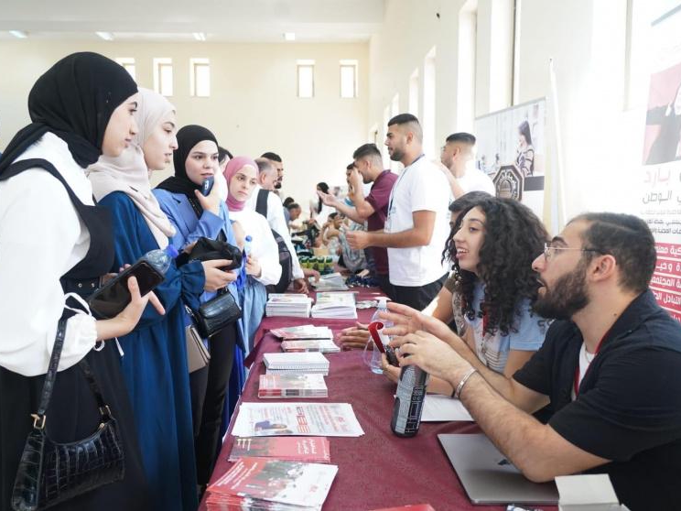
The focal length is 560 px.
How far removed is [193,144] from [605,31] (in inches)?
80.5

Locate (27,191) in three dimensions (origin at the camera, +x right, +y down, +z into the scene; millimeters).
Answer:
(-587, -119, 1031)

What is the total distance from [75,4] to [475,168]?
9168 millimetres

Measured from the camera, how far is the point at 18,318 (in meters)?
0.99

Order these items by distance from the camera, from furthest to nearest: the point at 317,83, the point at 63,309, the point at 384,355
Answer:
the point at 317,83 → the point at 384,355 → the point at 63,309

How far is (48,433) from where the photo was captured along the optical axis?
3.56ft

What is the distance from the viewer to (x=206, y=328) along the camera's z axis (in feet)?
6.40

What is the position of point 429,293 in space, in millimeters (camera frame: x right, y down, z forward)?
(535, 228, 3371)

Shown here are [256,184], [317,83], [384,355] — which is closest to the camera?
[384,355]

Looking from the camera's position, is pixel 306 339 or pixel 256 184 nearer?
pixel 306 339

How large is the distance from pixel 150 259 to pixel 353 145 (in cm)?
1332

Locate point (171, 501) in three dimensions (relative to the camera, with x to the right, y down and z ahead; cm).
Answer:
(-47, 69, 156)

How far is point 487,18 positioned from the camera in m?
4.29

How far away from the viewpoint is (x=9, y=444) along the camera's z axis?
111 centimetres

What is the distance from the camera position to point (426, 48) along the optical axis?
6.74 m

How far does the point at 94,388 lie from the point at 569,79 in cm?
278

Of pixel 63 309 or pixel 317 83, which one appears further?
pixel 317 83

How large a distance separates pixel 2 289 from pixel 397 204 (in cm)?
259

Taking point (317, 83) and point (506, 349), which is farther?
point (317, 83)

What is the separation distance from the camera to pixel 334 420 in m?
1.40

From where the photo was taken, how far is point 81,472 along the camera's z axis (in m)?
1.10

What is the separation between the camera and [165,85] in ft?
46.0

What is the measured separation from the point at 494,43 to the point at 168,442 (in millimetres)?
3757
